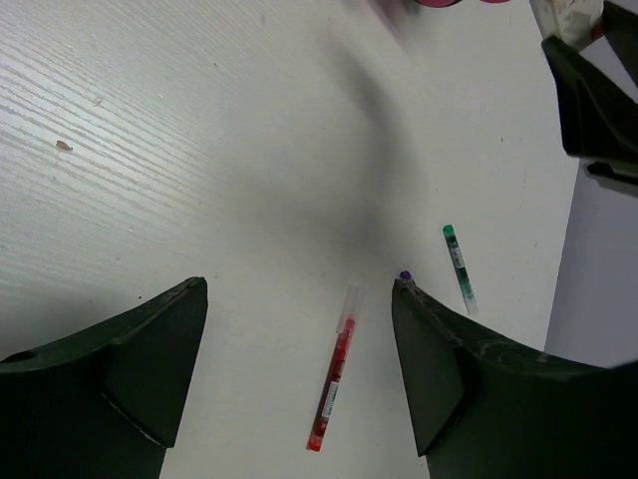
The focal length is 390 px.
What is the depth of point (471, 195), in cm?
48.7
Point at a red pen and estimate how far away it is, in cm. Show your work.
Position in the image: (351, 311)
Edges: (312, 450), (357, 287)
Apparent size = sqrt((357 - 312)**2 + (450 - 287)**2) = 169 px
Actual size ~ 14.2 cm
Depth = focal length * actual size / apparent size = 390 * 14.2 / 169 = 32.8 cm
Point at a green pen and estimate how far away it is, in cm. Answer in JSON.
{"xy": [449, 230], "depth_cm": 44.7}
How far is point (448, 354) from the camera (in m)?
0.086
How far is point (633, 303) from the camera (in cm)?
72.0
